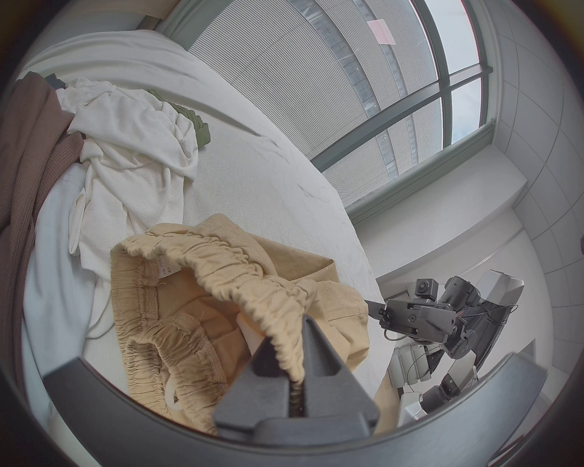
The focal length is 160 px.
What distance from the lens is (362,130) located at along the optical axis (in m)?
1.18

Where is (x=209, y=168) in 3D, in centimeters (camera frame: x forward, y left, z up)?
(24.8, 14.5, 11.5)

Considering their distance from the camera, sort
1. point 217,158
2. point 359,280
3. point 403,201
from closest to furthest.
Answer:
point 217,158
point 359,280
point 403,201

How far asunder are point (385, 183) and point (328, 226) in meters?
1.53

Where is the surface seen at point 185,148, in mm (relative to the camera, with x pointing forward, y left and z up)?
(173, 144, 115)

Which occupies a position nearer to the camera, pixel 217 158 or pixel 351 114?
pixel 217 158

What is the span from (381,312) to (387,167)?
1802 millimetres

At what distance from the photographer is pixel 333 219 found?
2.587 feet

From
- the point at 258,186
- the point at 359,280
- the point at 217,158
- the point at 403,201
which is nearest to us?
the point at 217,158

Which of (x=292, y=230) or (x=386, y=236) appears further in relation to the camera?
(x=386, y=236)

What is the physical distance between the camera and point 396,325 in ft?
0.61

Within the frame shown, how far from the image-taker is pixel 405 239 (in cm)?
170.7

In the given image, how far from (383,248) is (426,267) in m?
0.86

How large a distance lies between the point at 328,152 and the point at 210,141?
1323 mm

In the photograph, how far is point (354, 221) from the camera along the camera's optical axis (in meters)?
1.98

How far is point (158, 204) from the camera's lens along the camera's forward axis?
123mm

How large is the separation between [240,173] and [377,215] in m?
2.08

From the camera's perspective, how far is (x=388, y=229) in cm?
185.1

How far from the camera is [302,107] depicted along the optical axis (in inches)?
39.54

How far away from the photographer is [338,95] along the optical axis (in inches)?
37.70

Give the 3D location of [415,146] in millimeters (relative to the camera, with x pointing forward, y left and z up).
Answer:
(1302, -1354, 948)

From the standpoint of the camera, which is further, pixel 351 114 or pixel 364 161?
pixel 364 161

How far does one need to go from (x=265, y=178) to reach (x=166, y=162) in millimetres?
282
